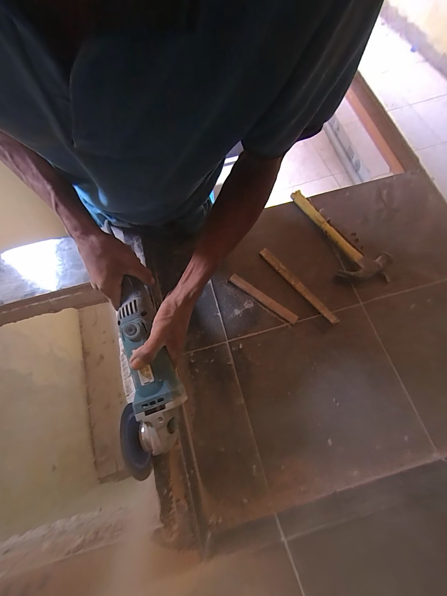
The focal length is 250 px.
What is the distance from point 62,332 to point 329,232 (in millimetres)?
1232

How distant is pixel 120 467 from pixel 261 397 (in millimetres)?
1037

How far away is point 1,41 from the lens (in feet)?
0.50

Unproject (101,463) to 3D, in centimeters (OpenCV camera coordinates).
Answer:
(-55.9, 75.7, 114.6)

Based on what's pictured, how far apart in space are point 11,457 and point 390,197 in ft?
4.43

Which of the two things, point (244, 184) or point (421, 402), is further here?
point (421, 402)

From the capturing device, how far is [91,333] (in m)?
1.37

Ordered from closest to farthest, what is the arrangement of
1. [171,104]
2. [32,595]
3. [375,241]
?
1. [171,104]
2. [32,595]
3. [375,241]

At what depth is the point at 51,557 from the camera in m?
0.35

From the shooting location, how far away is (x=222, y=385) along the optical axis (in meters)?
0.49

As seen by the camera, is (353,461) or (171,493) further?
(353,461)

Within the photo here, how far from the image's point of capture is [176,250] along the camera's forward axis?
579 millimetres

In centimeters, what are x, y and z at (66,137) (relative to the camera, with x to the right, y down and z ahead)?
(-13.3, -13.6, 21.3)

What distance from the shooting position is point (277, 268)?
1.890 feet

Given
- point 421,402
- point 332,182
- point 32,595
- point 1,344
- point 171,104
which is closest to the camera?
point 171,104

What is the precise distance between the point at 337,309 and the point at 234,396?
279mm

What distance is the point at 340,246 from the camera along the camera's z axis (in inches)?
22.94

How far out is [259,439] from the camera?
459mm

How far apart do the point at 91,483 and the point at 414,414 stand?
1253 mm

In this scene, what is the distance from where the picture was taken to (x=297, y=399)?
1.579ft

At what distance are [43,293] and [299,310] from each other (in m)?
0.52

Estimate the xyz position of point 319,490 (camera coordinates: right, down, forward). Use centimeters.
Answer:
(16.3, 32.8, 42.7)

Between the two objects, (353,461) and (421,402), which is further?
(421,402)
